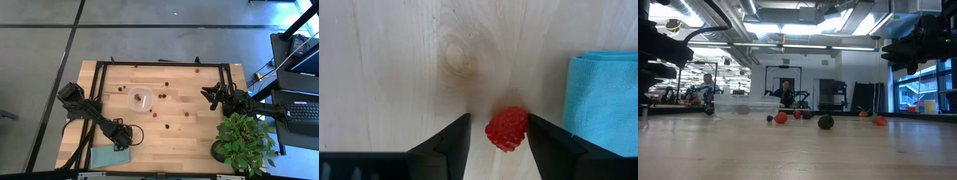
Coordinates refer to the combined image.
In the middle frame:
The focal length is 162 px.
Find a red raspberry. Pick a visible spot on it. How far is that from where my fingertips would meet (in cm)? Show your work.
Where the fingertips would meet: at (495, 119), depth: about 11.0 cm
Red raspberry: at (507, 128), depth: about 9.8 cm
Forward = object depth - fingertip depth = 9.8 - 11.0 = -1.2 cm
Right of the fingertips: about 0.7 cm
Down from the fingertips: about 0.3 cm
Total distance = sqrt(forward^2 + right^2 + down^2) = sqrt((-1.2)^2 + 0.7^2 + 0.3^2) = 1.4 cm
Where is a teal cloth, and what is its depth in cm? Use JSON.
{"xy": [600, 102], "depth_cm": 9.1}
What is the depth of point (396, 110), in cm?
10.9
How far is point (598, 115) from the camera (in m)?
0.09
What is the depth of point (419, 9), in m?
0.09
